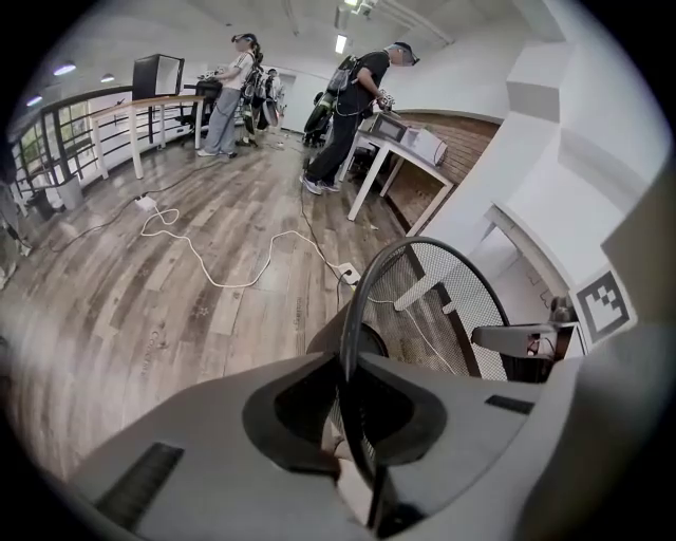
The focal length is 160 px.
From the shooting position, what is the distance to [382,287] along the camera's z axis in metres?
1.025

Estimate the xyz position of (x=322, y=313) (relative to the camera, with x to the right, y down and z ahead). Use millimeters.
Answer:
(-83, 204, 755)

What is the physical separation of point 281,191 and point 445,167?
1674mm

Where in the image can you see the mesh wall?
(434, 305)

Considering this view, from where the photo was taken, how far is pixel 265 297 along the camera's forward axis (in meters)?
0.692

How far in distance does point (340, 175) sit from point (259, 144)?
1782mm

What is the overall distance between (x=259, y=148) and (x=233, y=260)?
100.97 inches

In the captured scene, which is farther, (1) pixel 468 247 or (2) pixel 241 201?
(2) pixel 241 201

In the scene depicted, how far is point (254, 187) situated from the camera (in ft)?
4.120

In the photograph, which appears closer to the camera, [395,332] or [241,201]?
[395,332]

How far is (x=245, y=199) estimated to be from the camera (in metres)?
1.105

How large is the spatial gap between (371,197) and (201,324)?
2.336 m

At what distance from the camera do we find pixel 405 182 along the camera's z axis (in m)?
1.911

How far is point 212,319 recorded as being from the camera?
1.755ft

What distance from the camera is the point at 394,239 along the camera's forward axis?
1.552 m

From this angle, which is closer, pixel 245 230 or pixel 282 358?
pixel 282 358

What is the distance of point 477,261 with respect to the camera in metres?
0.925

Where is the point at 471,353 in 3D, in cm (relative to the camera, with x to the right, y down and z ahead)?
(92.2, 57.6, 84.9)
